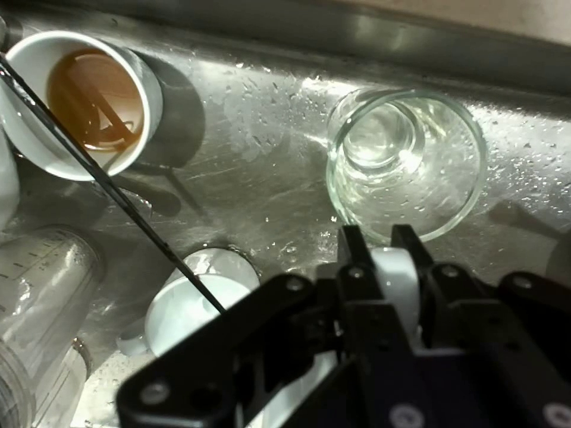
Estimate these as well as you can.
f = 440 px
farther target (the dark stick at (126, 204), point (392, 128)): Point (392, 128).
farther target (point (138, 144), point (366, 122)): Point (366, 122).
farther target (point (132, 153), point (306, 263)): Point (306, 263).
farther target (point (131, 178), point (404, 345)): Point (131, 178).
